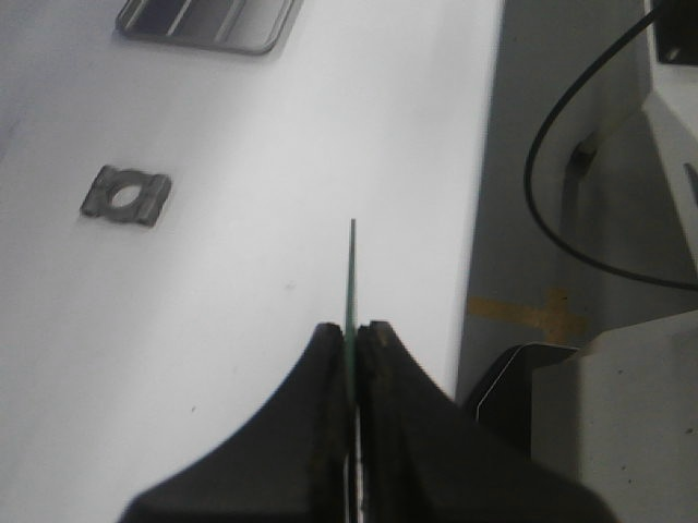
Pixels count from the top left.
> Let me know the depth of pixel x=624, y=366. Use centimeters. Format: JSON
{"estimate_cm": 63.2}
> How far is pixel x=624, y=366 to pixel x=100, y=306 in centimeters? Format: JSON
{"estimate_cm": 57.1}
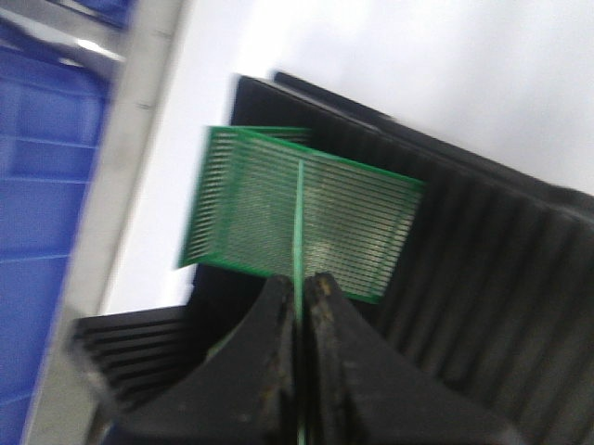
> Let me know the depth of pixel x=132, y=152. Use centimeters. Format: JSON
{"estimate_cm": 36.9}
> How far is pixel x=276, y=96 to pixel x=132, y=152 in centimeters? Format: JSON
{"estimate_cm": 18.0}
